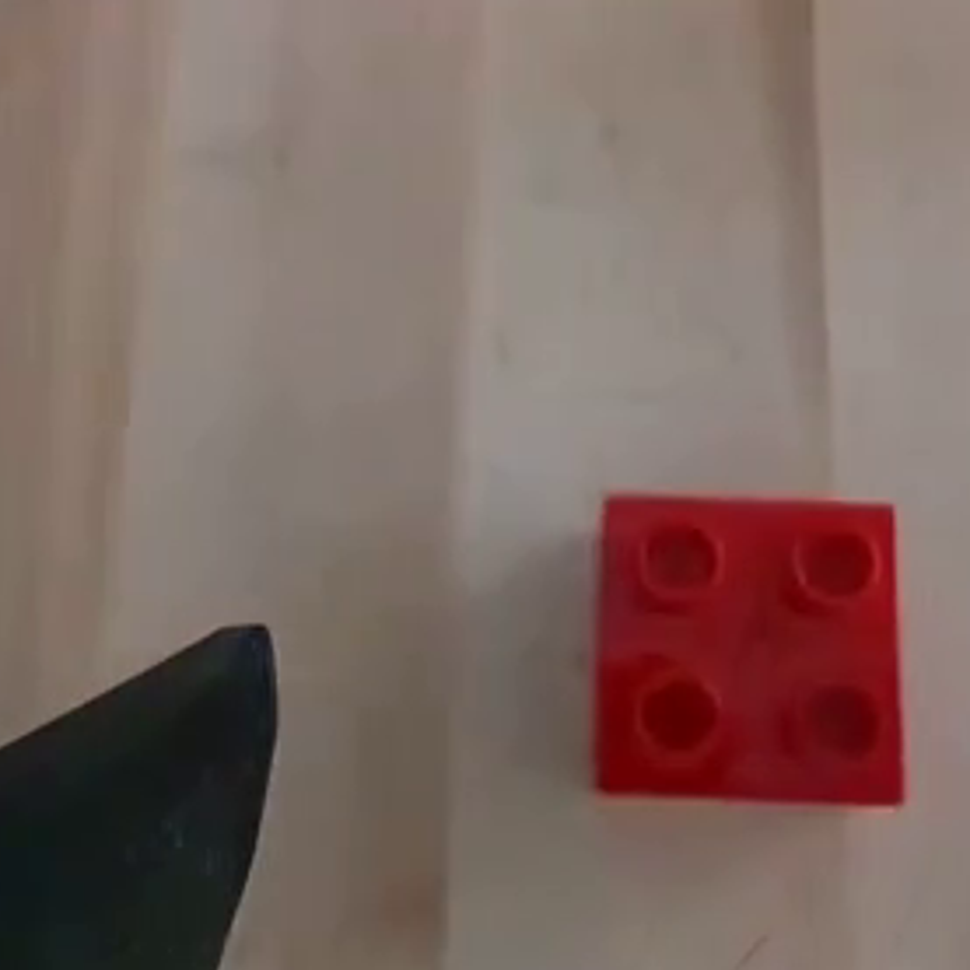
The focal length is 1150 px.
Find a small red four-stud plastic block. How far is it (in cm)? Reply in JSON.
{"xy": [751, 684], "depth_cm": 11.8}
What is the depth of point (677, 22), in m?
0.162
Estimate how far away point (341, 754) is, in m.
0.136
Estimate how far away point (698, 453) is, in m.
0.145
